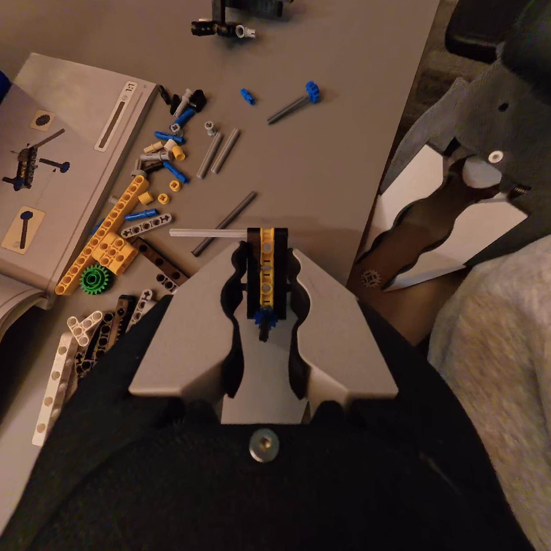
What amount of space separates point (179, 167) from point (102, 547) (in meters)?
0.207

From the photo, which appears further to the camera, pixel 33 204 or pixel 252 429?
pixel 33 204

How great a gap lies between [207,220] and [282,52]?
157mm

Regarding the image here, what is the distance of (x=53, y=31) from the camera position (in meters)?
0.226

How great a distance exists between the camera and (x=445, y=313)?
6.13 inches

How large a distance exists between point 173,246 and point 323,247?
0.110 metres

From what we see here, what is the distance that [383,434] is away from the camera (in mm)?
56

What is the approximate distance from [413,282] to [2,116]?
36.2 cm

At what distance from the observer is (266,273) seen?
14.8 centimetres

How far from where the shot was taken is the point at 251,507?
0.140ft

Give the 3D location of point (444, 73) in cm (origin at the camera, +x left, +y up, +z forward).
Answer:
(-15.8, 19.0, 23.9)

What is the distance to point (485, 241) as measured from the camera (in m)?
0.155

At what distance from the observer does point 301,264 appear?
115 mm

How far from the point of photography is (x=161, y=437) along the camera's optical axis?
0.051m

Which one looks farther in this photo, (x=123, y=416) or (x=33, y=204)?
(x=33, y=204)

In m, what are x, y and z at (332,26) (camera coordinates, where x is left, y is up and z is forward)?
(-0.048, 0.207, 0.209)

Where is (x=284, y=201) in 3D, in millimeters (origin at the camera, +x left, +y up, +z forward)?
(-6, 55, 185)

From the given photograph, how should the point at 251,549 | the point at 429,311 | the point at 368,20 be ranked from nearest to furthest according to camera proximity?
the point at 251,549 → the point at 429,311 → the point at 368,20

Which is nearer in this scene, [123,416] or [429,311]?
[123,416]

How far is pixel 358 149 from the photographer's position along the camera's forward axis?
189 mm

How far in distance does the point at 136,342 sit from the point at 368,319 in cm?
7.5

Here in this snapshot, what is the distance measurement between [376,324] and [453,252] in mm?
120

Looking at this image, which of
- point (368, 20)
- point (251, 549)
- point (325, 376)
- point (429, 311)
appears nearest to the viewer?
point (251, 549)
